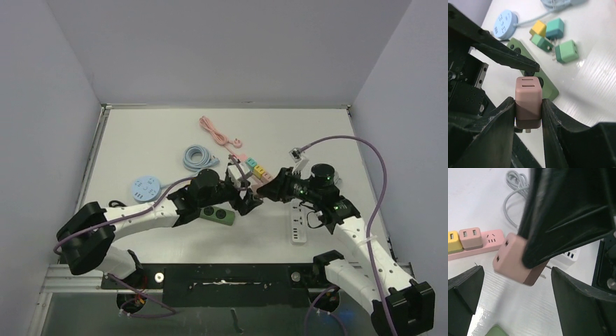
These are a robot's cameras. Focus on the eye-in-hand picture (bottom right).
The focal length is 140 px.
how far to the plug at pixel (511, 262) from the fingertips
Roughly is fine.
3 cm
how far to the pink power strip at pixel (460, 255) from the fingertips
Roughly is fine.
20 cm
